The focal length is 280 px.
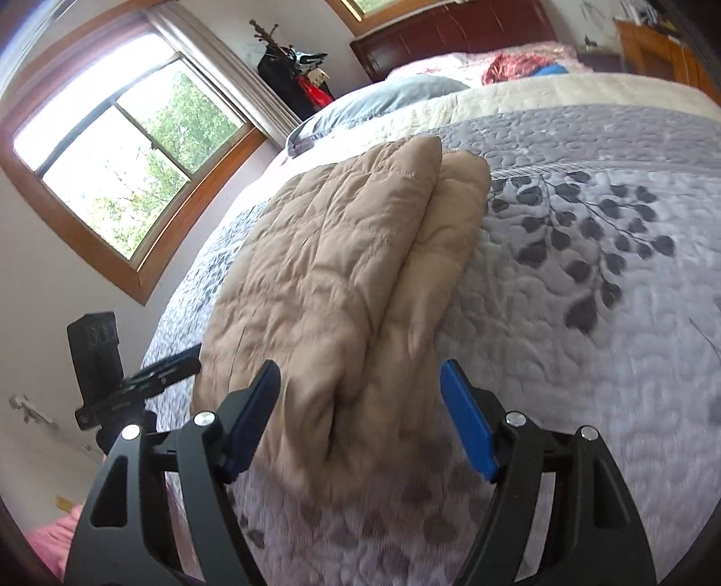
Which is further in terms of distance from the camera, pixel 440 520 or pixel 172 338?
pixel 172 338

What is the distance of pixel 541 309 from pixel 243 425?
7.36 inches

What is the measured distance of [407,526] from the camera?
0.390 ft

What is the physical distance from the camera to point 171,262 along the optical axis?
130.9 centimetres

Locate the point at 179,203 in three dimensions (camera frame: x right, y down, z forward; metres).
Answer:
(-1.140, -0.578, 1.377)

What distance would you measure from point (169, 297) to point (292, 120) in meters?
1.569

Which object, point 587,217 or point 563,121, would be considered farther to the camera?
point 563,121

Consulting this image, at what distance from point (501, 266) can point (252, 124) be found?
2275mm

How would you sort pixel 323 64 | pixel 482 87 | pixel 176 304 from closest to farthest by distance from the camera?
pixel 482 87 → pixel 176 304 → pixel 323 64

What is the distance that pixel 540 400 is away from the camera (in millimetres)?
134

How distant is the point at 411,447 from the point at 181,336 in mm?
600

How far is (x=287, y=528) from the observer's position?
0.494ft

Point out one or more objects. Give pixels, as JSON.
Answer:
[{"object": "window", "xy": [113, 162]}]

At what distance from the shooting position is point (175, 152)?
1.364 metres

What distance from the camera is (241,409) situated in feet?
0.270

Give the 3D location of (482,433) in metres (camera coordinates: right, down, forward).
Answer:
(0.037, 0.043, 0.072)

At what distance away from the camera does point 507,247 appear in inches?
7.86

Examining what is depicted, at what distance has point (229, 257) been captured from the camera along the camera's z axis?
0.600 meters
